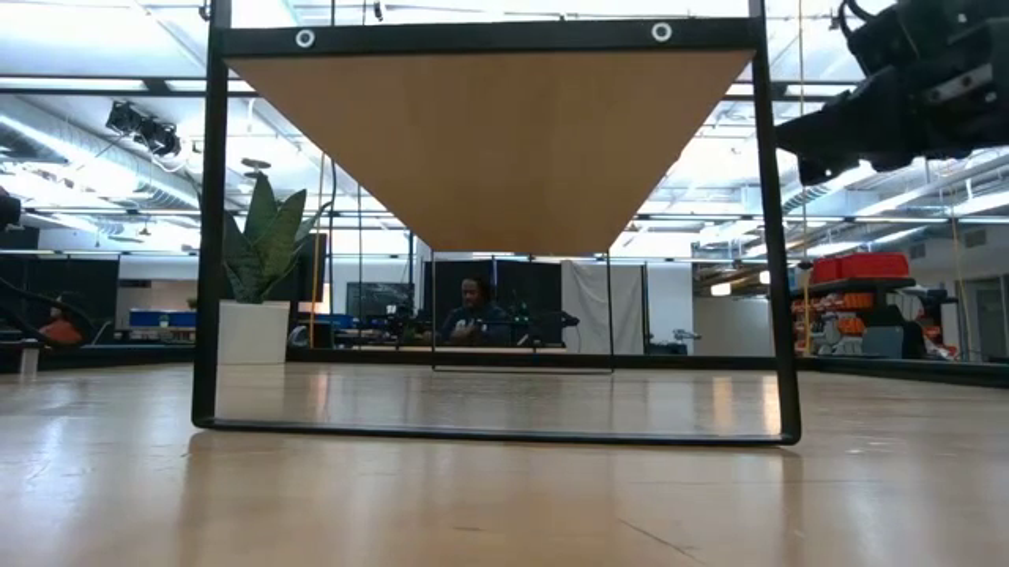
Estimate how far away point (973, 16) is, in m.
0.337
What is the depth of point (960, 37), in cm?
30.1
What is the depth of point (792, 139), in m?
0.366
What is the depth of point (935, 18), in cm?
34.2
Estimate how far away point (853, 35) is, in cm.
39.5
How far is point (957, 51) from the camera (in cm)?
32.1
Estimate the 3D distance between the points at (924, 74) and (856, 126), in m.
0.052
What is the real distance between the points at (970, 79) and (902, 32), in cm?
7.9
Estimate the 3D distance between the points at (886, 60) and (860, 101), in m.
0.060
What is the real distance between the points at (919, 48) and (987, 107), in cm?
7.3
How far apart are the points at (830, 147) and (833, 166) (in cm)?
4.1
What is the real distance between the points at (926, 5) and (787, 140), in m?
0.119
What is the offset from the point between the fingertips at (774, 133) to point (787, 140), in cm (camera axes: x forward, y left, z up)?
-0.5, -0.6, -0.7
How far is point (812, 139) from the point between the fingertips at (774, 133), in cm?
2.5
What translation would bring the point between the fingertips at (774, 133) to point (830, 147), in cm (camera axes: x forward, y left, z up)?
-1.1, -3.3, -1.3
